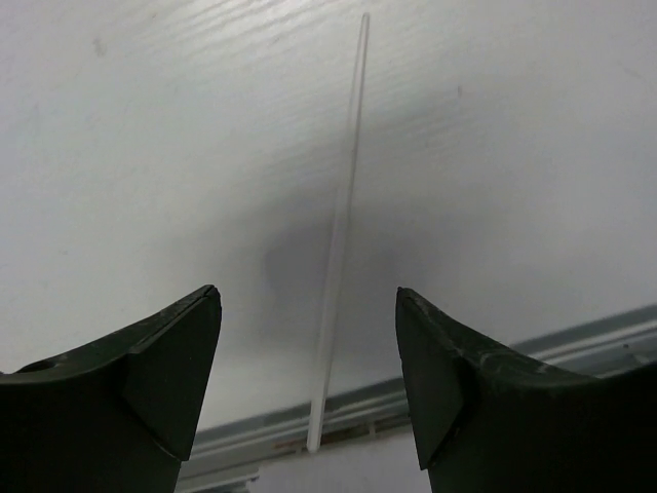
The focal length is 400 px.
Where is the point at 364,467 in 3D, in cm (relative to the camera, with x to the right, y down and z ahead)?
(2.8, 13.8, 25.5)

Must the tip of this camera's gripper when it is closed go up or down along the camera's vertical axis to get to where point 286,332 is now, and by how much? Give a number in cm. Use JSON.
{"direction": "down", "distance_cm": 2.7}

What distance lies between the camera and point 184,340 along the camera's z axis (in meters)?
0.111

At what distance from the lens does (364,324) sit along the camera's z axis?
0.212 metres

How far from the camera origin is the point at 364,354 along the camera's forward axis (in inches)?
8.68

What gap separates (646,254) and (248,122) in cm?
19.4

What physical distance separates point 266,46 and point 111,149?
0.081m

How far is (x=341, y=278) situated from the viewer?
0.200m

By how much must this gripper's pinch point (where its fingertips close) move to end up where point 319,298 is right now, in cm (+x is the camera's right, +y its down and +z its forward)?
(0.5, 0.8, 5.6)

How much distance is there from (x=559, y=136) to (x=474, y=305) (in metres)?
0.087

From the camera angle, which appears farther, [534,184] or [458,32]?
[534,184]

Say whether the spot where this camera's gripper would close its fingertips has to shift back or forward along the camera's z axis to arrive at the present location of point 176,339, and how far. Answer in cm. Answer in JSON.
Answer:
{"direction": "back", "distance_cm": 4.5}

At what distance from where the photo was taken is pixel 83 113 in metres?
0.168

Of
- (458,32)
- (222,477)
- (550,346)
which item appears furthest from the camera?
(222,477)

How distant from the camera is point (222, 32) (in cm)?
15.4

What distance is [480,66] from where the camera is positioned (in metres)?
0.156

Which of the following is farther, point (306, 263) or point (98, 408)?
point (306, 263)

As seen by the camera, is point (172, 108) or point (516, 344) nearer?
point (172, 108)

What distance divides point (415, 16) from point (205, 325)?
0.442 ft

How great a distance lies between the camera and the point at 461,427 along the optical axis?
0.258 ft

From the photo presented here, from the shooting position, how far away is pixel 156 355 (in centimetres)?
9.2

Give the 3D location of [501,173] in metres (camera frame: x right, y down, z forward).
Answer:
(0.079, -0.034, 0.174)

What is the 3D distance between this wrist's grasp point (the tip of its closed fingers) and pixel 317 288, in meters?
0.053

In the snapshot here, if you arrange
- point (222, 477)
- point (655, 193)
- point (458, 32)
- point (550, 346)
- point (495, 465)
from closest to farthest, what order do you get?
point (495, 465)
point (458, 32)
point (655, 193)
point (550, 346)
point (222, 477)

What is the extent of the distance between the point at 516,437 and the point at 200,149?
15.8 cm

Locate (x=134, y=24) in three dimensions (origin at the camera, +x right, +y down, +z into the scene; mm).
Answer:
(-72, -87, 153)

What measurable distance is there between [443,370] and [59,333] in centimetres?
21.7
